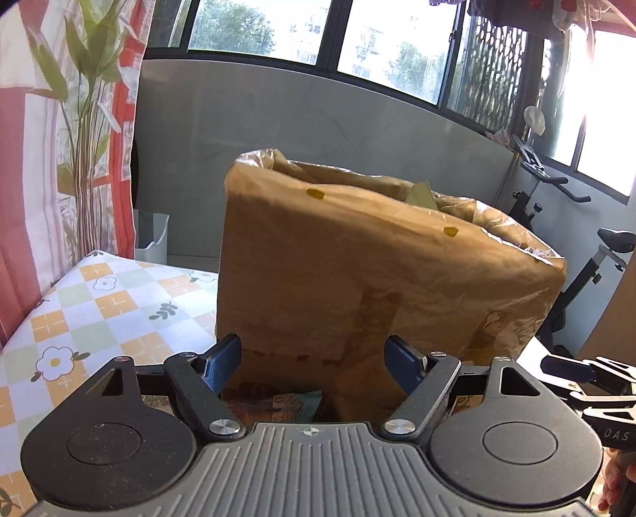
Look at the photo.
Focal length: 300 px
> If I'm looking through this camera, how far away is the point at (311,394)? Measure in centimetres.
24.3 centimeters.
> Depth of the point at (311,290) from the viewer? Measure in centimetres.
Maybe 20.0 centimeters.
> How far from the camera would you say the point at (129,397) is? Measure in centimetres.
I'd estimate 6.5 centimeters.
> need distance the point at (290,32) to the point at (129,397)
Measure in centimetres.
Approximately 164.1 centimeters.
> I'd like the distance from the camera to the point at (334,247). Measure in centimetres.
The point at (334,247) sits about 18.4 centimeters away.
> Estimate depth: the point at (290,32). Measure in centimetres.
About 115.0 centimeters from the camera.
